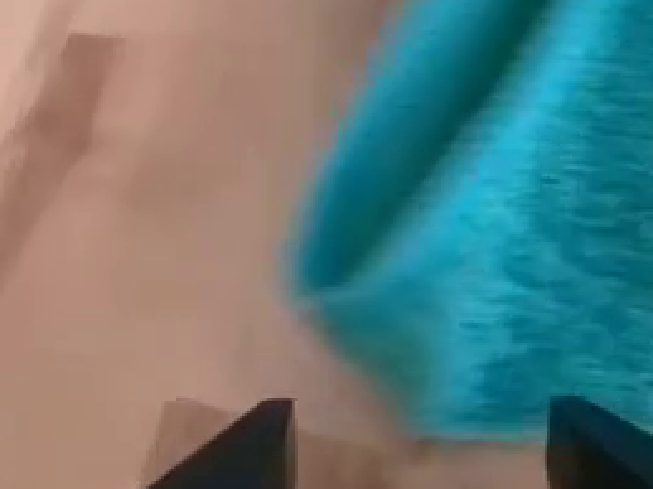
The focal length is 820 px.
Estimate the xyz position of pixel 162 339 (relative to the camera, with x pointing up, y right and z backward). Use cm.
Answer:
(-1.6, -2.7, -13.4)

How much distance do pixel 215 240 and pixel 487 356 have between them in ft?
0.161

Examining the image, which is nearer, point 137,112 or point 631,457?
point 631,457

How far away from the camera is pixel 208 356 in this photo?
0.431ft

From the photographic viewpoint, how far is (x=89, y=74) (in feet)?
0.513

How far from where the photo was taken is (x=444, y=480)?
0.385 ft

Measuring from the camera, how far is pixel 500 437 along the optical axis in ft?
0.386

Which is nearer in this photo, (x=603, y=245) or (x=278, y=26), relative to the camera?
(x=603, y=245)

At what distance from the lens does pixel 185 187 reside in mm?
144

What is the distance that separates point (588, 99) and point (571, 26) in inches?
0.52

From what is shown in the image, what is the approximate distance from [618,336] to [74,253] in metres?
0.090

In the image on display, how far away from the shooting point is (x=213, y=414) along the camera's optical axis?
0.128 meters

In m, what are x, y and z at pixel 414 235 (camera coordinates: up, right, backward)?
(0.001, 0.014, -0.130)

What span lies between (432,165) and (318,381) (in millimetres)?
40

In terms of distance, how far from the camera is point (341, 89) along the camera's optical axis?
144 millimetres

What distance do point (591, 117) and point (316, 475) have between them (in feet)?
0.234

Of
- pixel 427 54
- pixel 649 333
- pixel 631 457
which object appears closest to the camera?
pixel 631 457

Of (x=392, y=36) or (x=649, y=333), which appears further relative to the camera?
(x=392, y=36)

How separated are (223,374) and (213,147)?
4.1cm

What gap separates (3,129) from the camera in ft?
0.510

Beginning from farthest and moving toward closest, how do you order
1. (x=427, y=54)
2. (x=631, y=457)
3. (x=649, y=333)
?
(x=427, y=54) → (x=649, y=333) → (x=631, y=457)

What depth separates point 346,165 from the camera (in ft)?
0.454

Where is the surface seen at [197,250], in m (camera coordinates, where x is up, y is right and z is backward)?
(-0.001, -0.021, -0.139)
